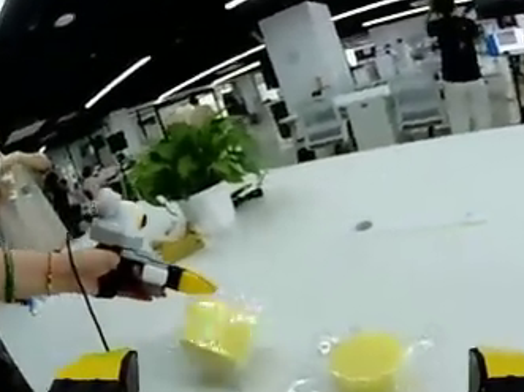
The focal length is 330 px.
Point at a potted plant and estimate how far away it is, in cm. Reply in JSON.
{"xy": [193, 166], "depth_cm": 78.3}
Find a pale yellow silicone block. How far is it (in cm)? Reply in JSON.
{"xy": [366, 362], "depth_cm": 30.3}
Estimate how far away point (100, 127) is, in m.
5.19
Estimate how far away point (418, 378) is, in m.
0.30
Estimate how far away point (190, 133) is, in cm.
80.9
